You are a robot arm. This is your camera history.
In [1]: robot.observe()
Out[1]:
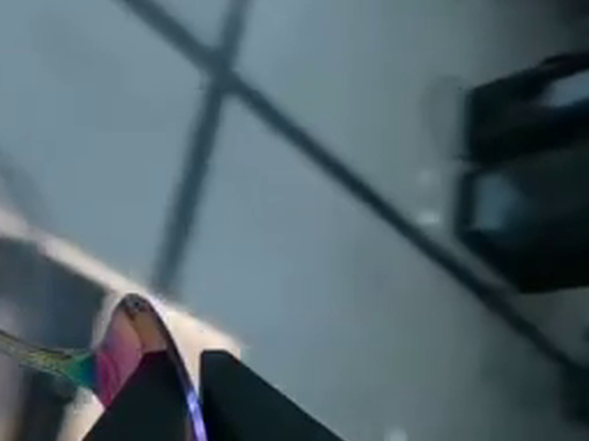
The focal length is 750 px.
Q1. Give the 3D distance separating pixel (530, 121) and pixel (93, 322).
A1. 7.7 ft

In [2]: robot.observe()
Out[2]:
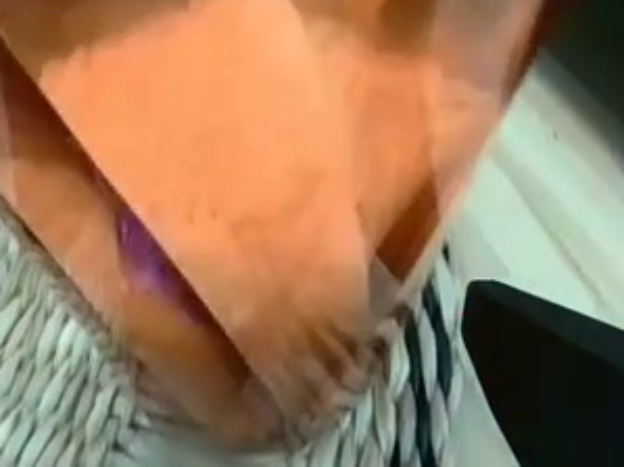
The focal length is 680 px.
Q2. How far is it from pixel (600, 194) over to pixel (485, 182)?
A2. 0.1 ft

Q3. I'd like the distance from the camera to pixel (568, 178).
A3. 0.6 ft

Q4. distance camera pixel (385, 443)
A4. 0.5 ft

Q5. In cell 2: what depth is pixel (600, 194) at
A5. 0.6 ft

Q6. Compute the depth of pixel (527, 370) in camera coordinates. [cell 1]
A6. 8.6 ft

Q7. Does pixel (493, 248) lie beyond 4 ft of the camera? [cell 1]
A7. yes

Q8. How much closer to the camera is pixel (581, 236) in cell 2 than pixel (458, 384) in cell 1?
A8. 6.9 ft

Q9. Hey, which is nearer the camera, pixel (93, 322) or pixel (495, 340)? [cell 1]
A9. pixel (93, 322)

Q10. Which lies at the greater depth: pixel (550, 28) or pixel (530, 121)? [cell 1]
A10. pixel (550, 28)

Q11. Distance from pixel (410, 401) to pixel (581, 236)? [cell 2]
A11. 0.2 ft

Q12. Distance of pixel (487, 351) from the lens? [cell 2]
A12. 0.4 ft

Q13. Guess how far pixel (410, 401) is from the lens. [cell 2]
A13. 0.5 ft

